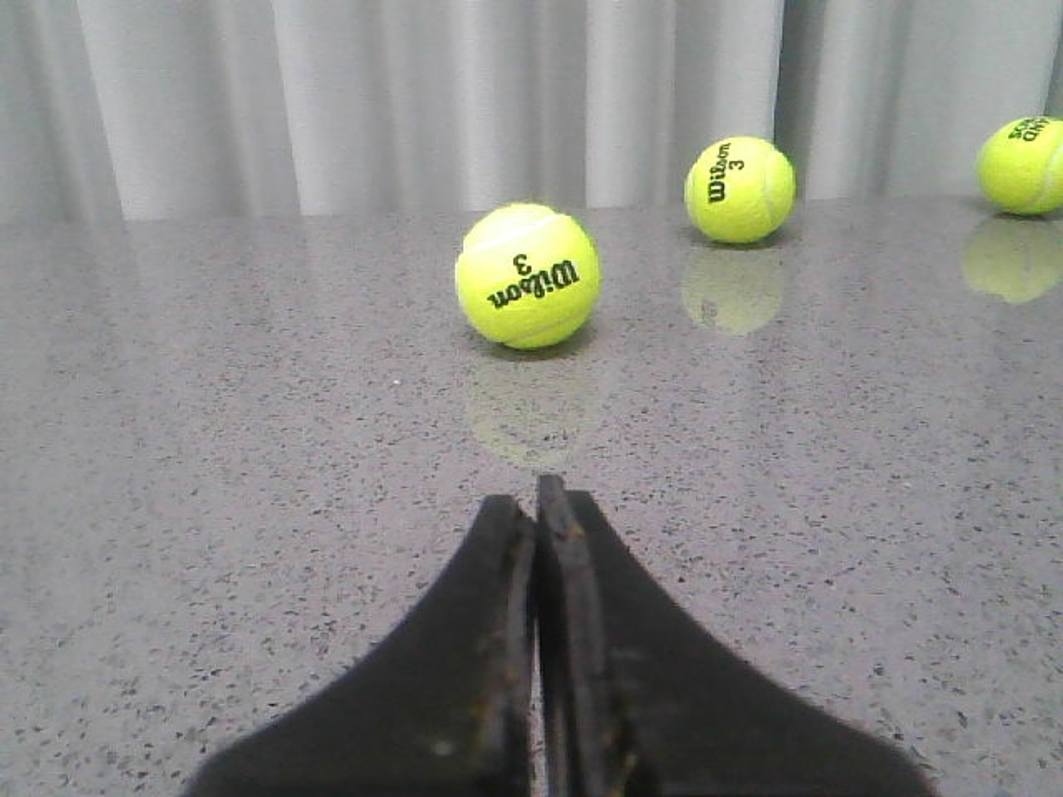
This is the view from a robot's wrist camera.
the ball located at (x=527, y=276) width (real): 6.7 cm
the ball located at (x=527, y=276) z-depth: 35.8 cm
